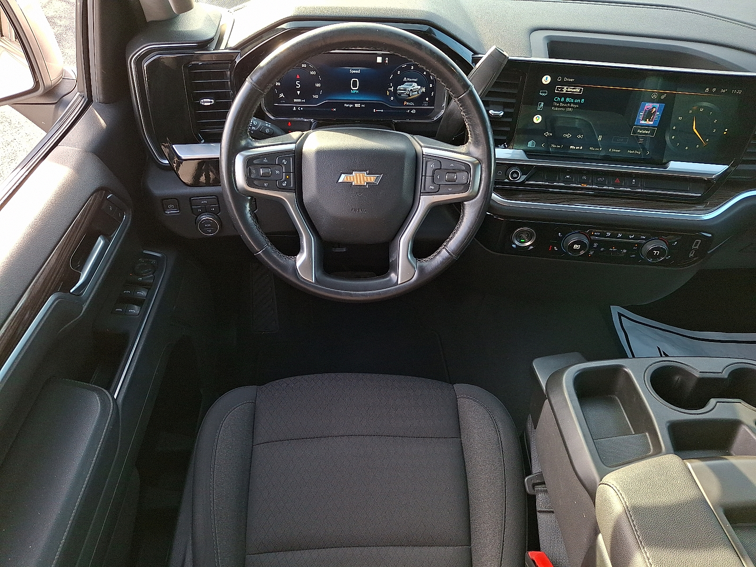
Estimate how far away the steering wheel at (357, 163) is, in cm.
78.3
